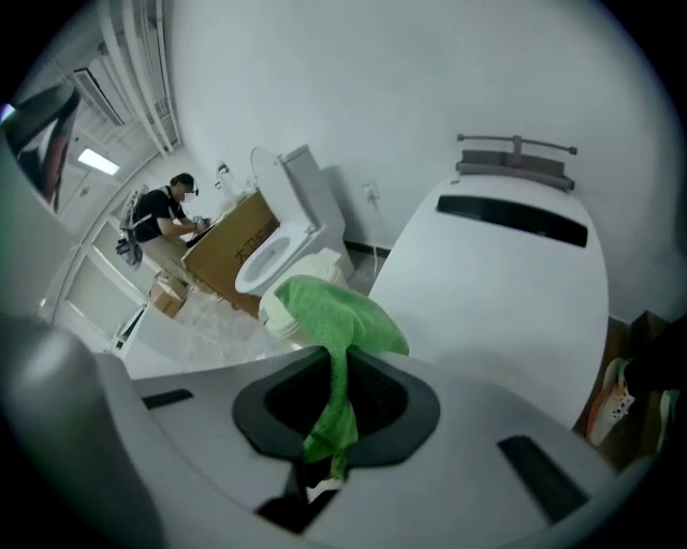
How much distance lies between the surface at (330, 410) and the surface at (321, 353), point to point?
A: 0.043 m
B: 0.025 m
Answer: A: 0.043 m
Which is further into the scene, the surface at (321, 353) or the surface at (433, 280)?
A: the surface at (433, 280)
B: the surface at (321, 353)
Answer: A: the surface at (433, 280)
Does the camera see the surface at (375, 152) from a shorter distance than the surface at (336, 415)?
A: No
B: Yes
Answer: A: No
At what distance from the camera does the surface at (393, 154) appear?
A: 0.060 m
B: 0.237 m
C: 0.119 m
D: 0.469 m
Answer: D: 0.469 m
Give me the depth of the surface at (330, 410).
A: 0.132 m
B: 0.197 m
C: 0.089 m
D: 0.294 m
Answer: C: 0.089 m
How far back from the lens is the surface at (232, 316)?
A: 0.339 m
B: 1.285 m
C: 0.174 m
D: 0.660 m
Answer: B: 1.285 m
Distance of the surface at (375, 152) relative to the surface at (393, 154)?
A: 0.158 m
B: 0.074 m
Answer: B: 0.074 m
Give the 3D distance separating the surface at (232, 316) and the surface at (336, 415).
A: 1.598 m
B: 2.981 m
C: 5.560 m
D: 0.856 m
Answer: A: 1.598 m
